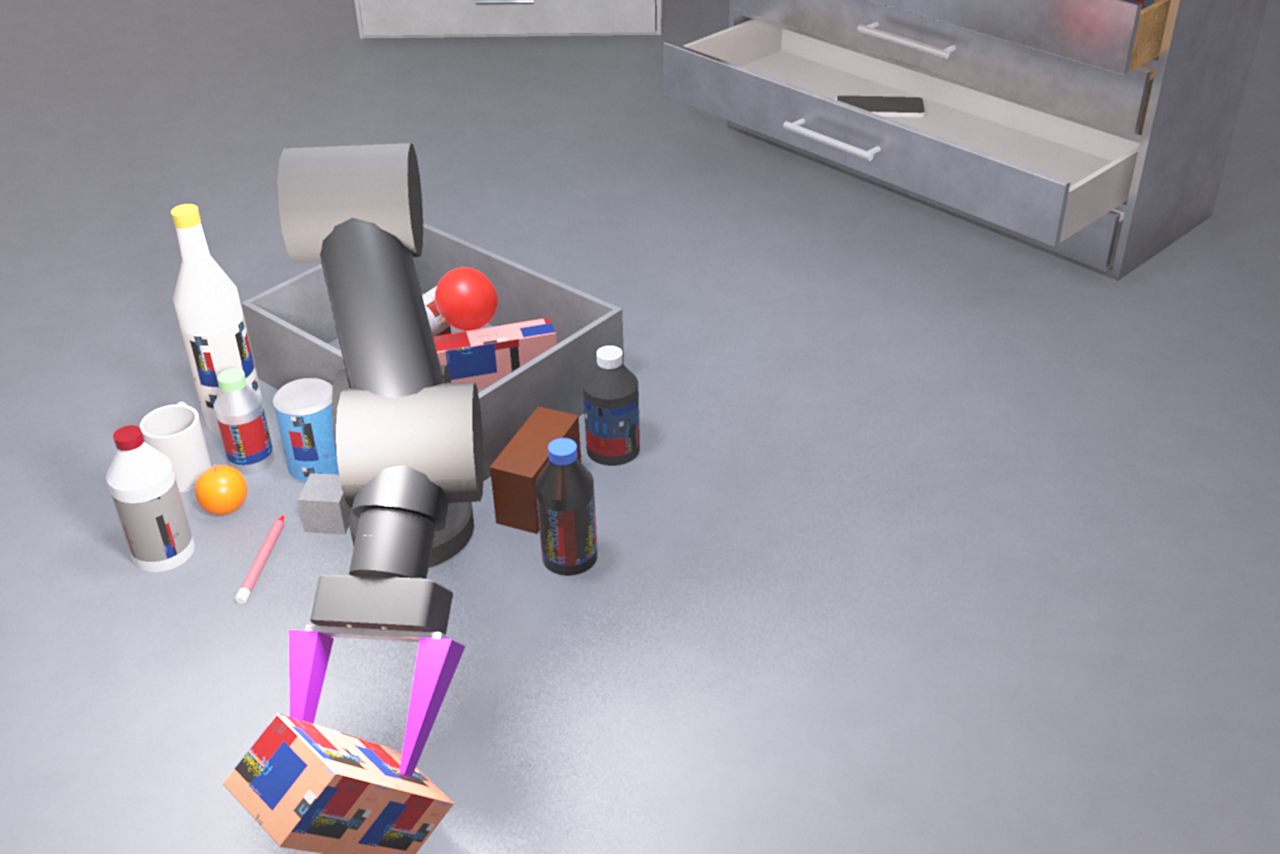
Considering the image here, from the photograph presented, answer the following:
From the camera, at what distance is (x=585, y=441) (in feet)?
5.570

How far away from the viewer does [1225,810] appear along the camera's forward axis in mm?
1227

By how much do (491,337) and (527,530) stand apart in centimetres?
29.5

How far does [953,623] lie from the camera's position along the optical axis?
4.679ft

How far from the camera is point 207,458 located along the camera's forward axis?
1644 mm

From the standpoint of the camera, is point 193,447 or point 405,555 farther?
point 193,447

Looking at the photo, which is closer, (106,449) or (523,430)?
(523,430)

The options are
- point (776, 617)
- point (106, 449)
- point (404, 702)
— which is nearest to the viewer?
point (404, 702)

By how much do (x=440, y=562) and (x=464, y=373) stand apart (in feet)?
1.023

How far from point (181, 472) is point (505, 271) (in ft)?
1.660

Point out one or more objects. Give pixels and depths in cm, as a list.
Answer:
- box [334,792]: 101.5 cm
- block [528,466]: 152.2 cm

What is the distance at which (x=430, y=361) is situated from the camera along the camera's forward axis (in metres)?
1.205

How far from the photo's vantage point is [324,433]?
160.2 cm

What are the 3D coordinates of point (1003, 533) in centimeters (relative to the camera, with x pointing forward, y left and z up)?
(154.1, -41.7, -12.2)

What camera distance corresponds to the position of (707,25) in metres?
2.883

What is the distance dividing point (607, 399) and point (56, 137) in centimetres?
145.5

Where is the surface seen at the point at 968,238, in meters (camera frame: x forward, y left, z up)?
(2.103, -0.515, 0.295)

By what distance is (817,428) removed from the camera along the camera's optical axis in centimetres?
171.0
